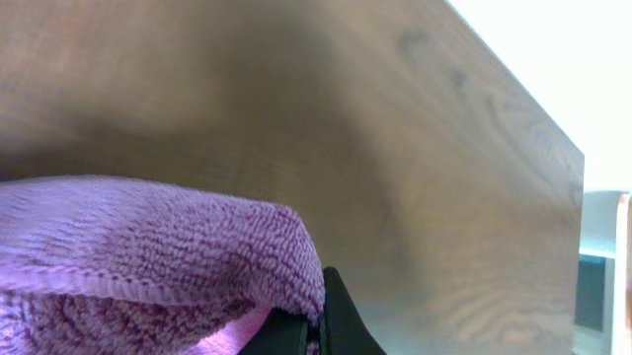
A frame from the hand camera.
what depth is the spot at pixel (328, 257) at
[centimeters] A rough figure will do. 24 centimeters.
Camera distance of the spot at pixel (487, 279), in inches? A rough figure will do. 15 inches.
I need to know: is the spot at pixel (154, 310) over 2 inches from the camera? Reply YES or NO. YES.
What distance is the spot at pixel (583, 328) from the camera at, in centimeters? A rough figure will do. 56 centimeters.
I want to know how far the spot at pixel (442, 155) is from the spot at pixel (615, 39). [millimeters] 259 millimeters.
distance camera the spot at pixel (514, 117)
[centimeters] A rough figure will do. 43 centimeters.
